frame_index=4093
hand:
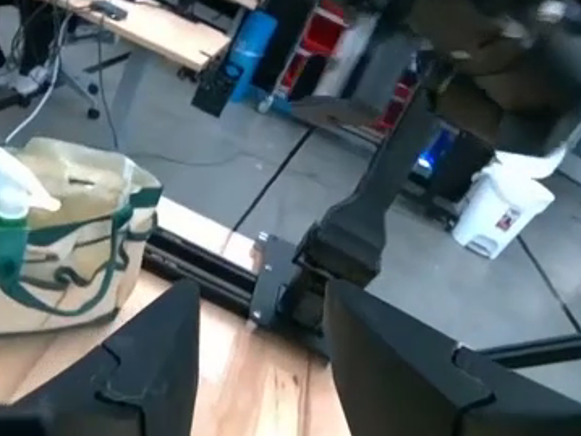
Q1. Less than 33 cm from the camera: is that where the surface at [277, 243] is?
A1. No.

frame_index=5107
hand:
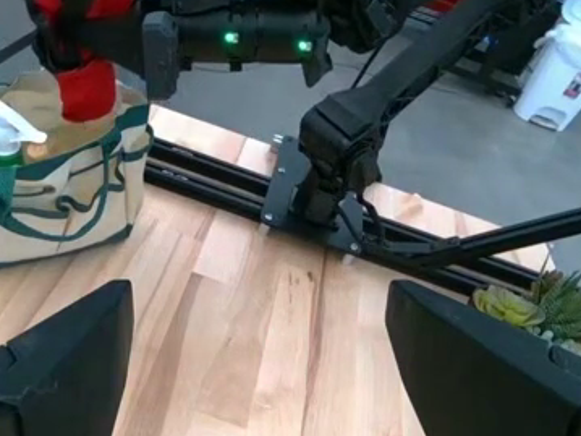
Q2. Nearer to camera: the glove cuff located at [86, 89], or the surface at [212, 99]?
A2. The glove cuff located at [86, 89] sits closer.

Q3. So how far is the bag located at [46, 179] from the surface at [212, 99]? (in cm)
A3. 233.6 cm or so.

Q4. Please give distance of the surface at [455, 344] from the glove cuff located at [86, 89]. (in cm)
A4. roughly 42.0 cm

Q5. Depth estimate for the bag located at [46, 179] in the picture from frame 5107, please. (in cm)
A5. I'd estimate 40.6 cm.

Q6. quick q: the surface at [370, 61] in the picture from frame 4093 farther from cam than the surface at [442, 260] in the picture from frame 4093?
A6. No.

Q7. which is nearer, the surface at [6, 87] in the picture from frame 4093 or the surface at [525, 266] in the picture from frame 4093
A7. Going with the surface at [6, 87] in the picture from frame 4093.

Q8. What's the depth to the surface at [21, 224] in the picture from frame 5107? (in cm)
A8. I'd say 39.4 cm.

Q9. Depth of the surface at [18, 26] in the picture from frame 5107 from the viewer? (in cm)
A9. That's 260.3 cm.

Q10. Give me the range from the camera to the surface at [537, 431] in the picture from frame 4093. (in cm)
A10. It's 4.9 cm away.

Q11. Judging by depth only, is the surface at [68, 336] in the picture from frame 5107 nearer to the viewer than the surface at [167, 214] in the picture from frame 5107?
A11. Yes.

